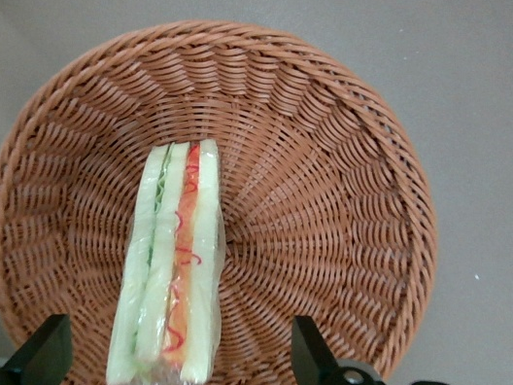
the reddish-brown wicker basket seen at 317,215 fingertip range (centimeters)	14.7
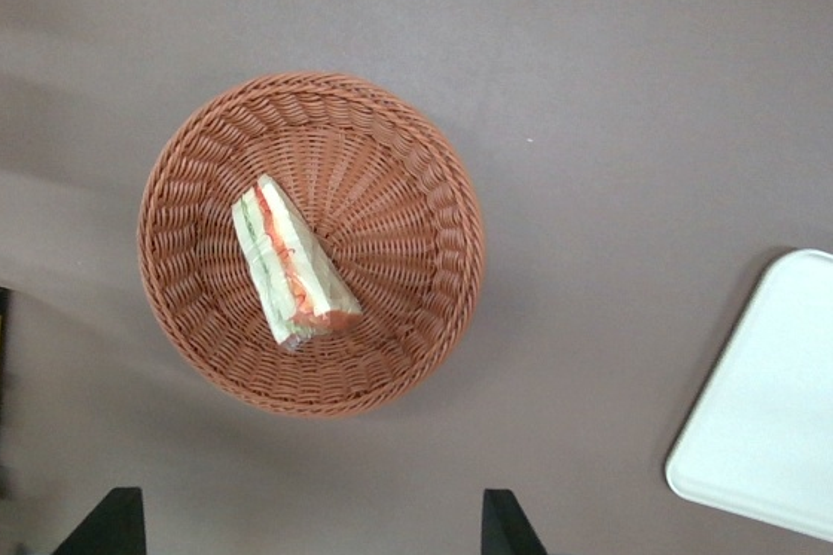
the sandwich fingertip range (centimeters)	29.6
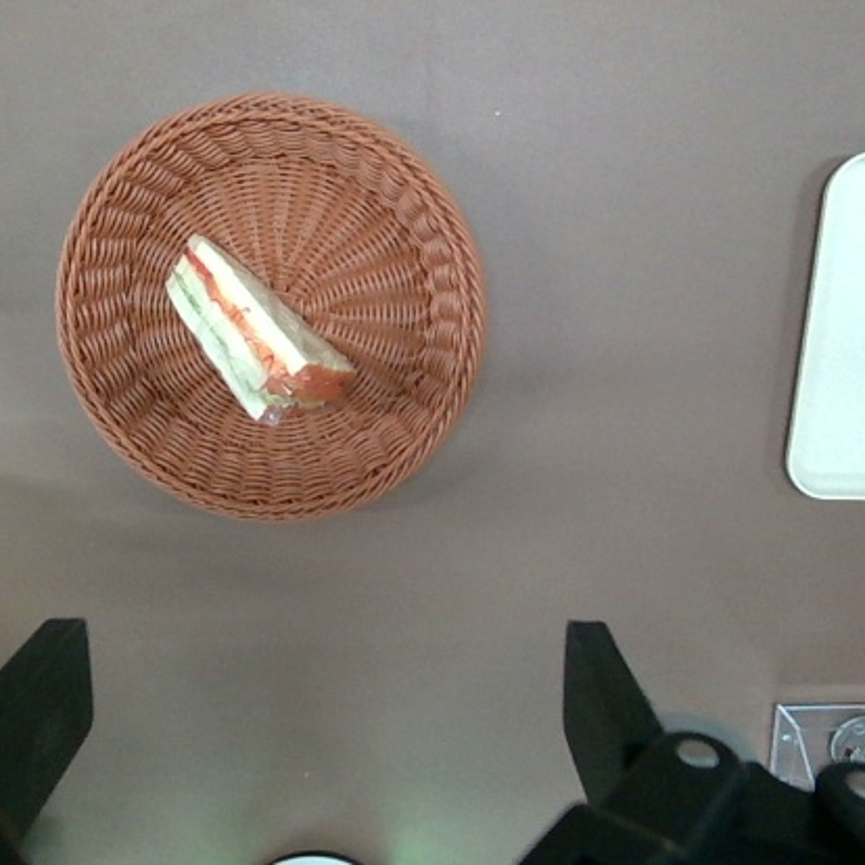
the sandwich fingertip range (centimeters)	36.3
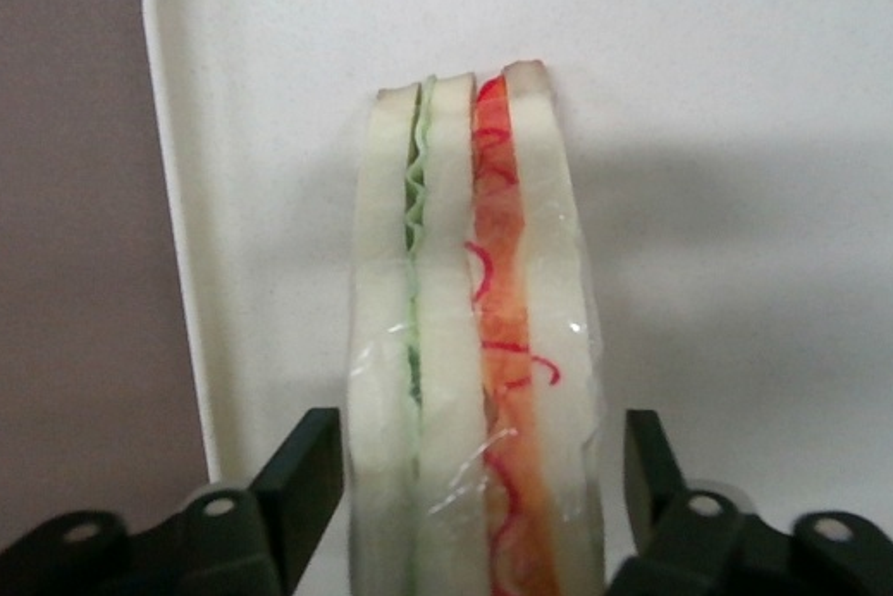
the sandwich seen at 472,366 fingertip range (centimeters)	4.7
